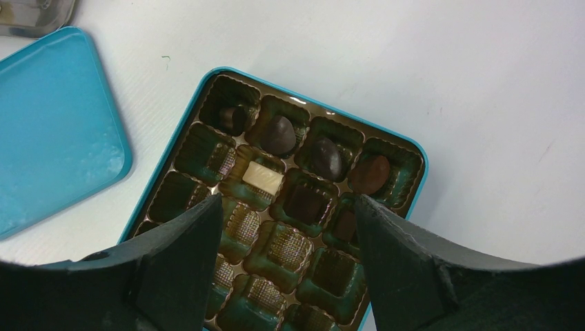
Say someone nudges the teal lid straight toward the middle of the picture. Would it slide left or right?
a. left
b. right
Answer: b
In a top-bottom mirrored copy of this photo, which side shows the teal lid, right or left?
a. right
b. left
Answer: b
